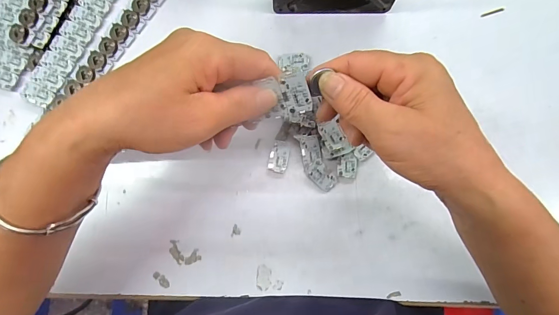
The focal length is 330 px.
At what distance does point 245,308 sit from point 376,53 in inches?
8.49

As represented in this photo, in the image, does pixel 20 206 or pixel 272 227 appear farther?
pixel 272 227

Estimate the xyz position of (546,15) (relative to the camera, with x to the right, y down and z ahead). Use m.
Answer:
(0.274, -0.145, 0.335)

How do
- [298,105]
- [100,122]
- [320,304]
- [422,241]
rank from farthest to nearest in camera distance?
[422,241], [320,304], [298,105], [100,122]

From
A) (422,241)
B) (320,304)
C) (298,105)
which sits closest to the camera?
(298,105)

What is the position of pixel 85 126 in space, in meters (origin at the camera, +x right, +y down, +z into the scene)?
(-0.102, -0.016, 0.173)

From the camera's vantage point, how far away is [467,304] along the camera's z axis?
0.971ft

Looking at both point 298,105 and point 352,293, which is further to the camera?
point 352,293

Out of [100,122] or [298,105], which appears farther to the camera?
[298,105]

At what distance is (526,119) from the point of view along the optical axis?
1.052 ft

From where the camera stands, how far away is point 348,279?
30.0 cm

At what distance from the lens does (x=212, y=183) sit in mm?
315

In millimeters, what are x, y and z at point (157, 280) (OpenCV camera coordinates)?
(-112, 113, 301)

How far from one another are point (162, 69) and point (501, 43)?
13.26 inches

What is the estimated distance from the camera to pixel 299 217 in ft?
1.011

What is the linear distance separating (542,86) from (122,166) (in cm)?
42.1

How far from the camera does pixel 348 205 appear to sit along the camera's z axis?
311 millimetres

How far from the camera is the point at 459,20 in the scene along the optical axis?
1.111 ft

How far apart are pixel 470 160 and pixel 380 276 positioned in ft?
0.531

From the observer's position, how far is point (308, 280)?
30.0 cm

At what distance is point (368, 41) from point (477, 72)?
0.366 ft

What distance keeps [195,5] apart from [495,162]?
31.3cm

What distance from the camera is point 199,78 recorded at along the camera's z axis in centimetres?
18.6
